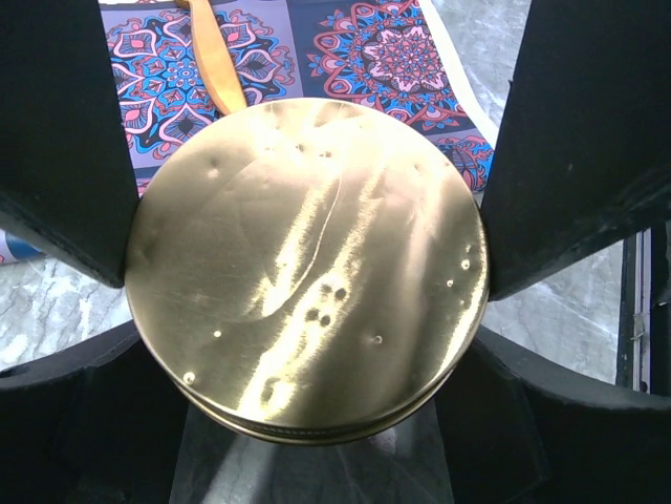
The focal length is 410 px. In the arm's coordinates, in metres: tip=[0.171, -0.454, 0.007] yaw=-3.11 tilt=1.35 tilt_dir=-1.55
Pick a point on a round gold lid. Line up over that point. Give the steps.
Round gold lid: pixel (315, 315)
Going straight down, the gripper lands at: (317, 303)
Gap right in the image: about 0.000 m
Gap up in the image: about -0.025 m
Image right, in the arm's axes = (cos(yaw), sin(yaw)) = (cos(-3.11), sin(-3.11)) = (-1.000, -0.032)
Image up, in the arm's axes = (-sin(yaw), cos(yaw)) = (0.032, -1.000)
Move = gap right * image right + gap up * image up = 0.000 * (-1.000, -0.032) + (-0.025) * (0.032, -1.000) = (-0.001, 0.025) m
New position = tip + move = (0.171, -0.454) + (-0.001, 0.025) = (0.170, -0.429) m
Length of the move = sqrt((-0.001)^2 + 0.025^2) = 0.025 m
Lined up already (within 0.02 m)? 0.025 >= 0.02, so no
